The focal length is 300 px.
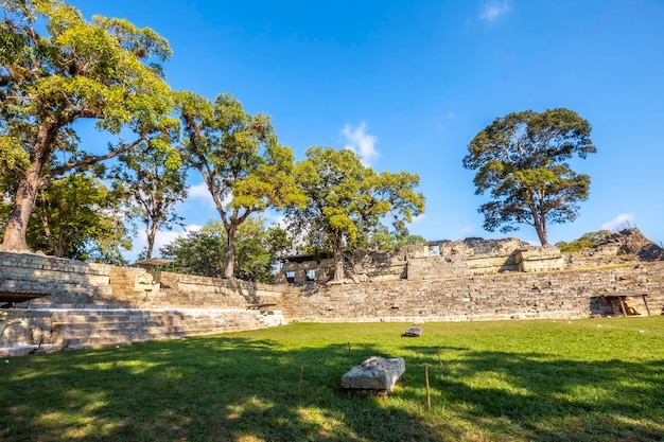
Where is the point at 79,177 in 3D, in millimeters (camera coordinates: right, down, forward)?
(-14353, -2467, 17078)

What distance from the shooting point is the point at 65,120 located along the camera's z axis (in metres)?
12.1

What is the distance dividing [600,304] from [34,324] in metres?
20.7

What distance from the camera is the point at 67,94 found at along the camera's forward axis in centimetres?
1141

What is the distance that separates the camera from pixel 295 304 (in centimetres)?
2047

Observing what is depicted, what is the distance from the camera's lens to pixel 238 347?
26.2 ft

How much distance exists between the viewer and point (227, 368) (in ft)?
17.3

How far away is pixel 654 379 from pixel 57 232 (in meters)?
25.9

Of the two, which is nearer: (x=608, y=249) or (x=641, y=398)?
(x=641, y=398)

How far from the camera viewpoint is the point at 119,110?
11.4 meters

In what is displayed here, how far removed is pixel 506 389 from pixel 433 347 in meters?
3.27

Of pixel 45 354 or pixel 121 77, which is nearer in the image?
pixel 45 354

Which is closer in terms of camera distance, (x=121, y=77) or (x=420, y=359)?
(x=420, y=359)

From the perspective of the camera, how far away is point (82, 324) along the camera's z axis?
320 inches

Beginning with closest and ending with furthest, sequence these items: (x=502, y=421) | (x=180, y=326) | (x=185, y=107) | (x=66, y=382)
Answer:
(x=502, y=421)
(x=66, y=382)
(x=180, y=326)
(x=185, y=107)

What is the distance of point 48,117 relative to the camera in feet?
38.9

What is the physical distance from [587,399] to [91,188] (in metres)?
23.1

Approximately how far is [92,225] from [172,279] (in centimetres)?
894

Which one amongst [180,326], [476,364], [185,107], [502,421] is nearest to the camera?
[502,421]

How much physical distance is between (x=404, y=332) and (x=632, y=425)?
27.0 feet

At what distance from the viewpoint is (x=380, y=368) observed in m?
3.95

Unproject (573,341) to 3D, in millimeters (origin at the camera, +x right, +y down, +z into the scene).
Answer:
(5853, 2933, 7301)

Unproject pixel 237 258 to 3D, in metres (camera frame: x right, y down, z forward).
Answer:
(-9.76, 3.82, 30.95)
